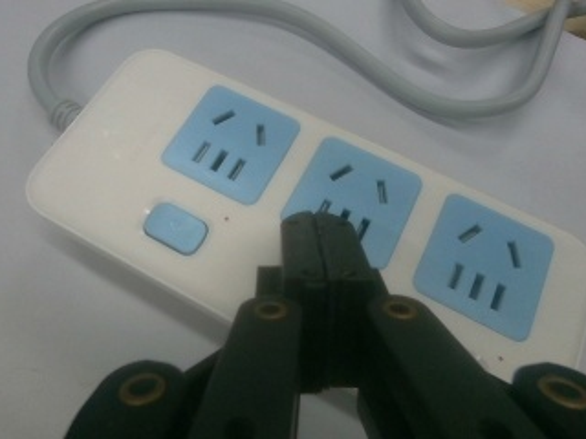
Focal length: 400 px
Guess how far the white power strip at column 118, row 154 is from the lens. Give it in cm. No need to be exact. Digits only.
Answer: 12
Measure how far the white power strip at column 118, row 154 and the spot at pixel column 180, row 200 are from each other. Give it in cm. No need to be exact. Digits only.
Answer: 3
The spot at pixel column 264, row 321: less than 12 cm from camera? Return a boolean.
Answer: true
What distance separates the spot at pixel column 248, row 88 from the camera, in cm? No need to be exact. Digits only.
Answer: 13
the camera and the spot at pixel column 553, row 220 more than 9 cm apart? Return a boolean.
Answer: true
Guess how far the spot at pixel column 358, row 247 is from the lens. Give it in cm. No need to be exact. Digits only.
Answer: 9
